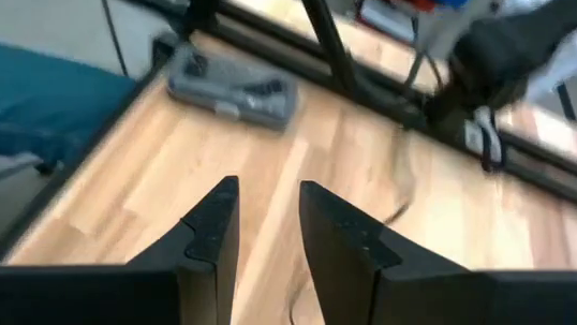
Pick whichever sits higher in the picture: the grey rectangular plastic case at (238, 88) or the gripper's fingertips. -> The grey rectangular plastic case at (238, 88)
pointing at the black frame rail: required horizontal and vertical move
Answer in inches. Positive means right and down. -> -2.9, -2.0
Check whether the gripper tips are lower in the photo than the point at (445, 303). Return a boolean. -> False
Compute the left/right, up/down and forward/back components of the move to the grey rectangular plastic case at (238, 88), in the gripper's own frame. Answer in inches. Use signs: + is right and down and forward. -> -0.5, 1.5, 12.2
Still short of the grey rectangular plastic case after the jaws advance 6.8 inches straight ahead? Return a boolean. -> True
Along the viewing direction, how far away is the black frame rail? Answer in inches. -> 18.2
